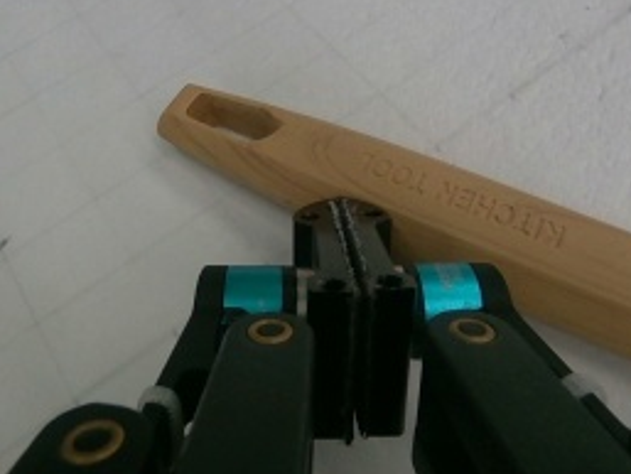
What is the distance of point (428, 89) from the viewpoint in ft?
0.429

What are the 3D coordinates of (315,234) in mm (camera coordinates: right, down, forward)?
(0, 0, 90)

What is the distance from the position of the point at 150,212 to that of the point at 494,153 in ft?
0.260

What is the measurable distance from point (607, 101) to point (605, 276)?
5.0 centimetres

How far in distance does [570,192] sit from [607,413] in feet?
0.215

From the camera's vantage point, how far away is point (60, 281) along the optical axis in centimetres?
11.6

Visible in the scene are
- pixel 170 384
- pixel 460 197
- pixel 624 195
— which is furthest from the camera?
pixel 624 195

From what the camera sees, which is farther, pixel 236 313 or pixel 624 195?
pixel 624 195

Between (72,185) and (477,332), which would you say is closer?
(477,332)

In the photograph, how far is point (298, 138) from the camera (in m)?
0.117

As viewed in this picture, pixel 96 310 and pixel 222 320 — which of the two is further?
pixel 96 310

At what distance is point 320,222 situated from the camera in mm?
92

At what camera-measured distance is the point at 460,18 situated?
14.0 centimetres

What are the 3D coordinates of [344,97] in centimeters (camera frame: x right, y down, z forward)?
(0.7, -3.4, 13.1)

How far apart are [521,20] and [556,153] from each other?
4.0cm

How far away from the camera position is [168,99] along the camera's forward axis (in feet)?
0.441

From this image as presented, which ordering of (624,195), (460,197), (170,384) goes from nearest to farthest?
1. (170,384)
2. (460,197)
3. (624,195)

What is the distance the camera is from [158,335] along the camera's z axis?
0.360 feet

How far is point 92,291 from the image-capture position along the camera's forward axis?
0.114 meters

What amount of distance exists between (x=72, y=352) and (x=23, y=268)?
0.081 ft

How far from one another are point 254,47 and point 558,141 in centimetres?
7.8

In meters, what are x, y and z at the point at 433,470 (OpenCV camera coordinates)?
(0.016, 0.031, 0.073)

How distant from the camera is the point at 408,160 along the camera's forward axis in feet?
0.325
